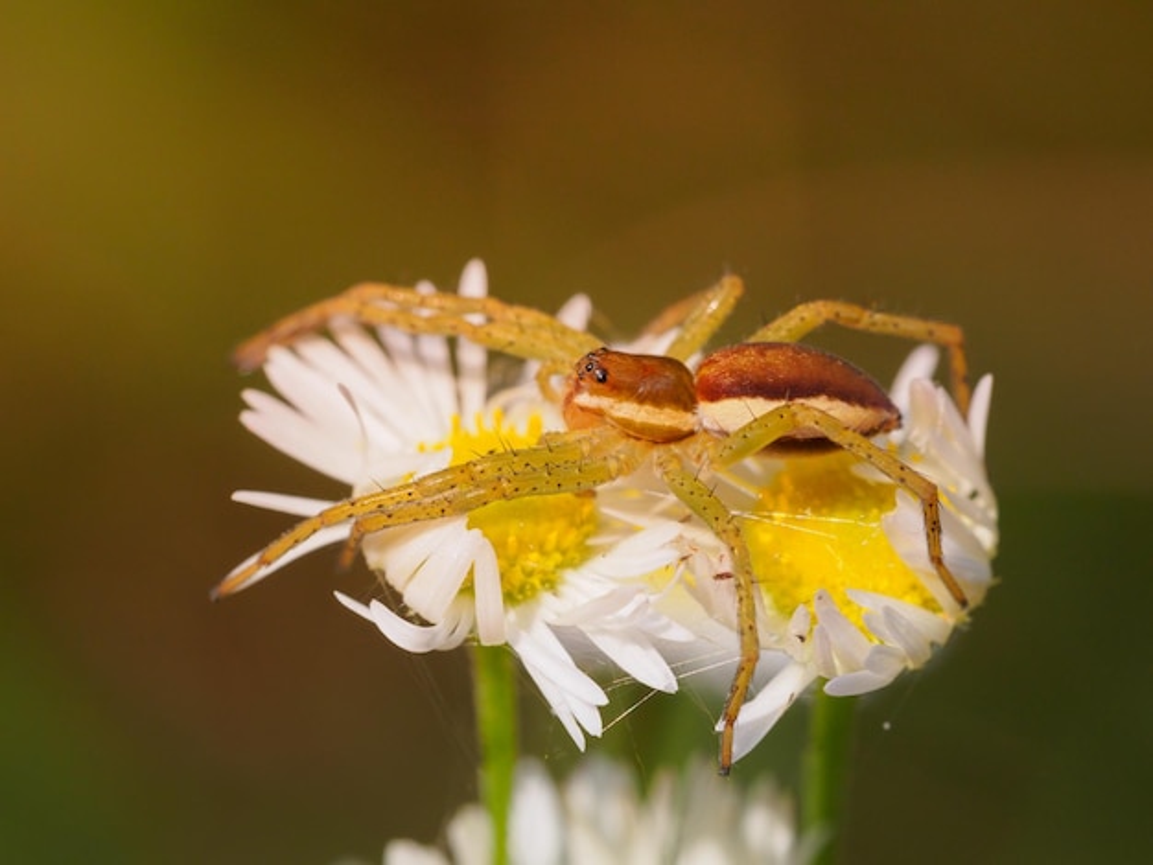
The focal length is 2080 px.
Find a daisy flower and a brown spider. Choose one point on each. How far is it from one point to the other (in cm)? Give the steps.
Daisy flower: pixel (489, 545), depth ≈ 6.3 cm
Brown spider: pixel (638, 420), depth ≈ 7.2 cm
Difference across the image ≈ 0.6 cm
Depth difference = 7.2 − 6.3 = 0.9 cm
Straight-line distance = √(difference across the image² + depth difference²) = √(0.6² + 0.9²) = 1.1 cm
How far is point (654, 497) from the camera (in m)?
0.072
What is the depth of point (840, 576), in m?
0.065
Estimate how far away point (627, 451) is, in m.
0.072
